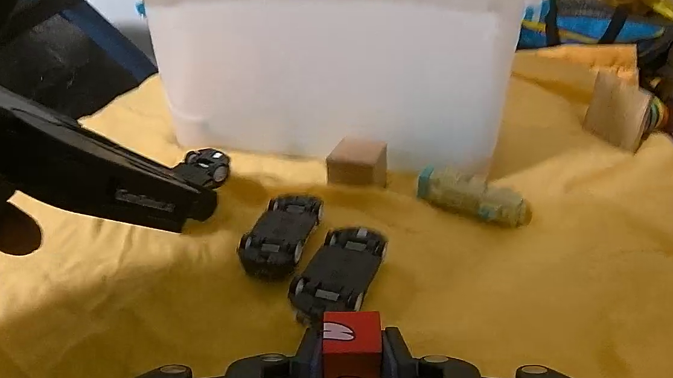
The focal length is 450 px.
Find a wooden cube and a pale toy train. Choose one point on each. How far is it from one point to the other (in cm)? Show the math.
Wooden cube: pixel (357, 162), depth ≈ 25.8 cm
Pale toy train: pixel (472, 197), depth ≈ 24.8 cm
Difference in the image plane ≈ 6.8 cm
Depth difference = 25.8 - 24.8 = 1.0 cm
Straight-line distance = sqrt(difference in the image plane^2 + depth difference^2) = sqrt(6.8^2 + 1.0^2) = 6.9 cm
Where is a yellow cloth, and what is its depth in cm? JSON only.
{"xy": [599, 281], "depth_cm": 20.4}
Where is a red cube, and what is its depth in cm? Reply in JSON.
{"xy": [351, 348], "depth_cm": 12.3}
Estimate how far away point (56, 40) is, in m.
0.781
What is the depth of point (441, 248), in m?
0.233
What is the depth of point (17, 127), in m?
0.103
